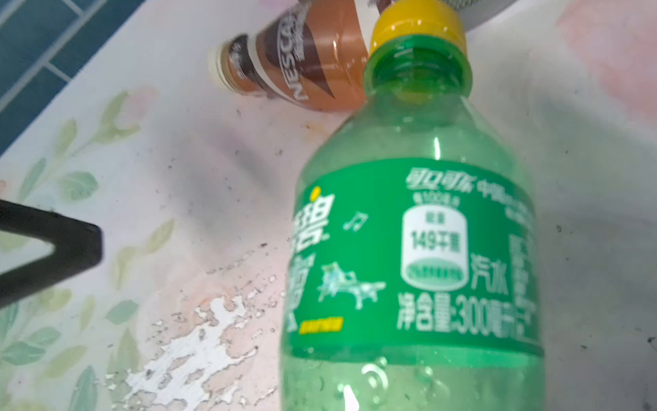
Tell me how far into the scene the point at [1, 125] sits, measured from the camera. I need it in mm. 475 mm
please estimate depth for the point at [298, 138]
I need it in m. 0.268 m
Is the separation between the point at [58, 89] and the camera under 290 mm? no
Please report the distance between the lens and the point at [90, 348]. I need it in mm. 271 mm
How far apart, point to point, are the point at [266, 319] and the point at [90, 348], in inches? 5.5 in
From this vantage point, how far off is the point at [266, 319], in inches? 8.6 in
